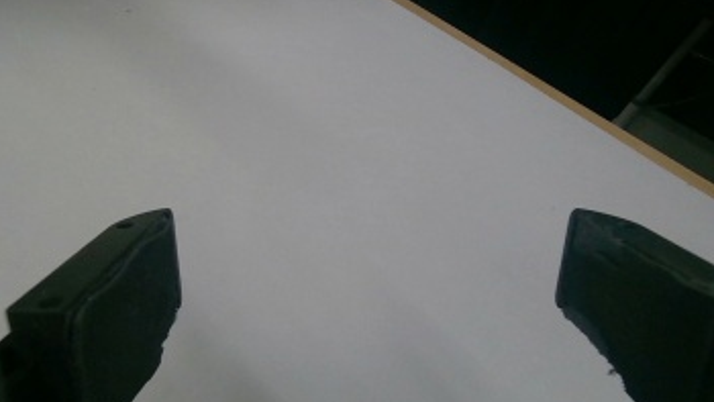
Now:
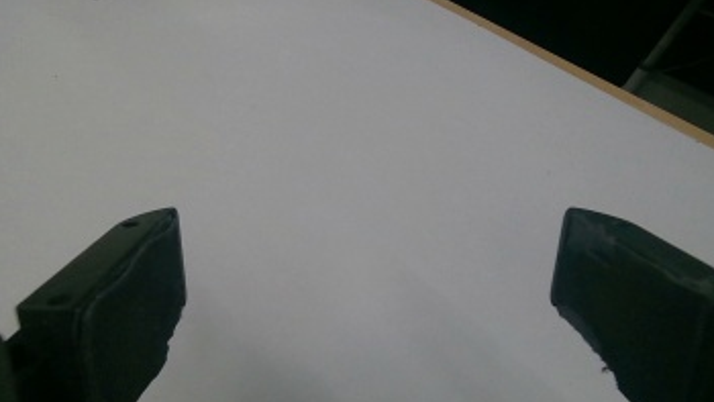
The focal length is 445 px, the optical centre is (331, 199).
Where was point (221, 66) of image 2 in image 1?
[237, 80]
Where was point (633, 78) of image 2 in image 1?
[625, 112]
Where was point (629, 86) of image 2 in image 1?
[620, 120]
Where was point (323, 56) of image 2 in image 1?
[334, 76]
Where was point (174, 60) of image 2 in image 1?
[192, 71]
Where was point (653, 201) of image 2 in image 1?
hidden
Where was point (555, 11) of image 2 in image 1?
[554, 41]
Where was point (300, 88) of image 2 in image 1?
[312, 107]
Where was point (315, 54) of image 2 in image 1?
[326, 73]
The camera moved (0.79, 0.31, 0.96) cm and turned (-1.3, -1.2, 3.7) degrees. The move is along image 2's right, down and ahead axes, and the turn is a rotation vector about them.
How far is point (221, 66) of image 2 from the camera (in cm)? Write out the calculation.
Match in image 1: (237, 80)
Lens distortion: small
With the camera's turn undone = (237, 80) rotated by (1.3, 1.2, -3.7) degrees = (238, 76)
Disparity in x = 238 - 221 = 17 px
Pixels from centre = 238 - 331 = -93 px
Depth = (focal length * move right - pixels from centre * move ahead) / disparity = (445 * 0.79 - (-93) * 0.96) / 17 = (351.55 - (-89.28)) / 17 = 440.83 / 17 = 25.9 cm
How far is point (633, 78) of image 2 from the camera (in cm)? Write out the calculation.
Match in image 1: (625, 112)
Lens distortion: small
With the camera's turn undone = (625, 112) rotated by (1.3, 1.2, -3.7) degrees = (633, 81)
Disparity in y = 81 - 78 = 3 px, too small to triangulate
Depth: about 140.8 cm
